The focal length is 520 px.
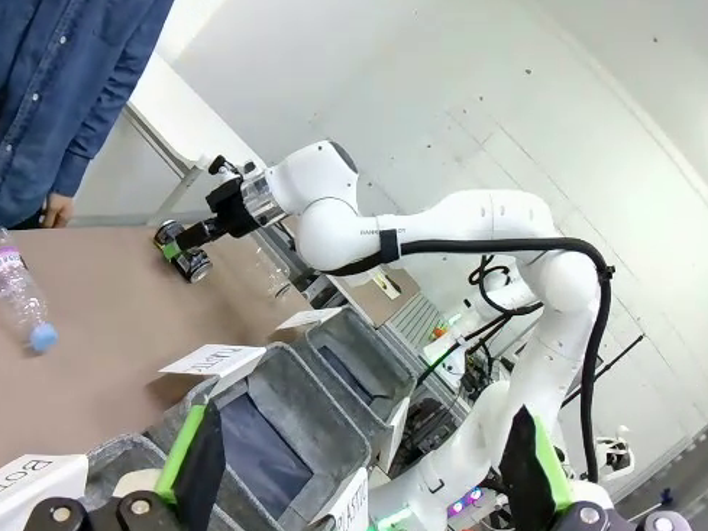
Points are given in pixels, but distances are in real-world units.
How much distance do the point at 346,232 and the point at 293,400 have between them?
0.920 feet

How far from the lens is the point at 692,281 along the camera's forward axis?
8.605 feet

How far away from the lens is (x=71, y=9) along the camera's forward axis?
1.682ft

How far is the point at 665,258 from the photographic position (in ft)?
8.68

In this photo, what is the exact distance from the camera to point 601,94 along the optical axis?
2639mm

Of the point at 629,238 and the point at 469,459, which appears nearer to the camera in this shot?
the point at 469,459

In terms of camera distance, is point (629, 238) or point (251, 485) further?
point (629, 238)

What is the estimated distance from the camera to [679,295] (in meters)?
2.65

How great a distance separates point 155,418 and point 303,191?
1.250ft

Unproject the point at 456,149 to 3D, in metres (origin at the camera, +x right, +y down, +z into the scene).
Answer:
(0.575, -0.654, 2.851)

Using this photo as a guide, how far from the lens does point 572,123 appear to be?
2.70 metres

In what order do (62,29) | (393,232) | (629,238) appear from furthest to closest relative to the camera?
(629,238), (393,232), (62,29)

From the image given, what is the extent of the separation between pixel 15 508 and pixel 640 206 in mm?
3049

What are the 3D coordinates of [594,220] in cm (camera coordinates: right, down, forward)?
(133.9, -27.0, 271.2)

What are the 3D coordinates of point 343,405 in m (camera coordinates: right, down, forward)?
(-0.016, 0.233, 0.846)

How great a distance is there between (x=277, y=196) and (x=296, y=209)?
37mm

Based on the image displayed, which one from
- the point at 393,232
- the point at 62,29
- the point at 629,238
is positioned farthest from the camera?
the point at 629,238

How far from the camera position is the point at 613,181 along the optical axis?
2671 millimetres

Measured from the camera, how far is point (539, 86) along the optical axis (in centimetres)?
272.5

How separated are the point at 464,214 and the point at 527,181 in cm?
223.3

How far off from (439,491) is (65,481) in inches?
28.73

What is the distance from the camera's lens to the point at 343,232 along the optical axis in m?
0.72
